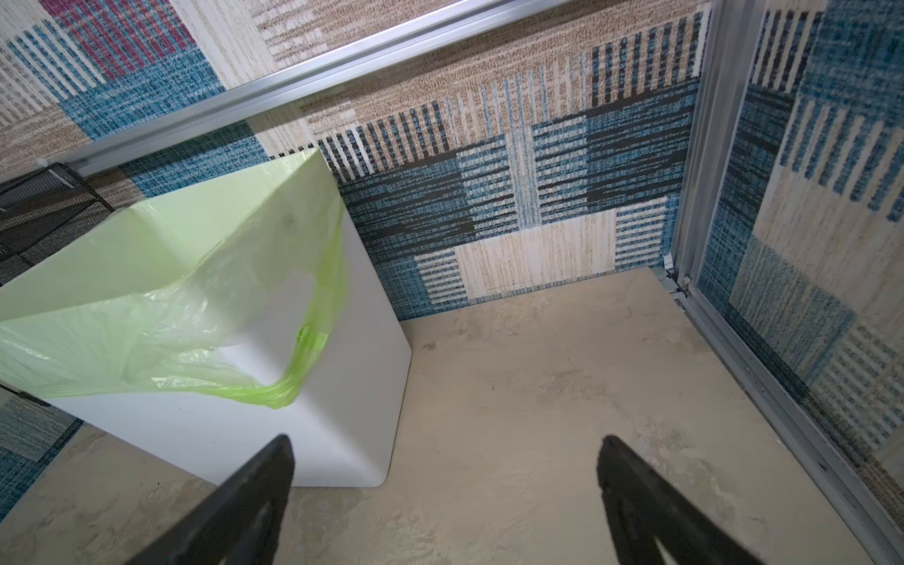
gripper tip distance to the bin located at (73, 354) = 12.0 in
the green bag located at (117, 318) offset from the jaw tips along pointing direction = 4.3 in
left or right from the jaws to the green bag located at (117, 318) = left
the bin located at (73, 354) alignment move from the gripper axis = 10.6 in left and 2.5 in down
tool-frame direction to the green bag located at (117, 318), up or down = down
